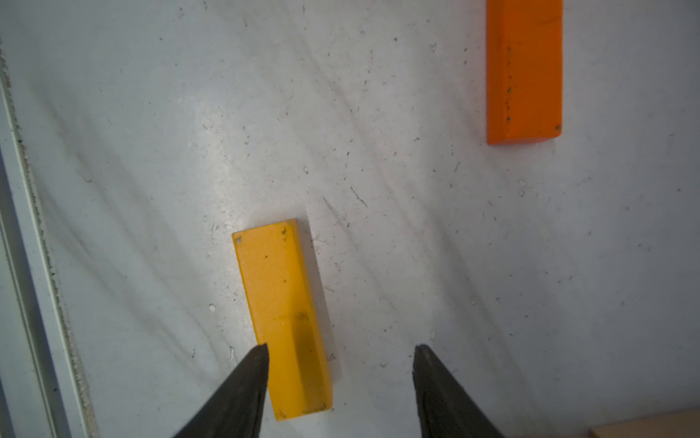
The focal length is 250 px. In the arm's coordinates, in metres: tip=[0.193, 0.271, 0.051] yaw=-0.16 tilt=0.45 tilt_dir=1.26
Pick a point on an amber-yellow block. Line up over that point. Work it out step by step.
Amber-yellow block: pixel (282, 315)
Going straight down, the gripper lands at: (336, 317)
Gap right in the picture ≈ -0.026 m
Gap up in the picture ≈ 0.007 m
Picture right, in the arm's axes = (cos(yaw), sin(yaw)) = (cos(-0.16), sin(-0.16)) = (0.987, -0.159)
Picture up, in the arm's axes = (-sin(yaw), cos(yaw)) = (0.159, 0.987)
Move = gap right · picture right + gap up · picture up = -0.026 · (0.987, -0.159) + 0.007 · (0.159, 0.987) = (-0.025, 0.011) m
Goal = tip + move = (0.193, 0.271) + (-0.025, 0.011) = (0.168, 0.282) m
Distance to move = √((-0.025)² + 0.011²) = 0.027 m
Lined up before moving (within 0.02 m)? 0.027 ≥ 0.02, so no
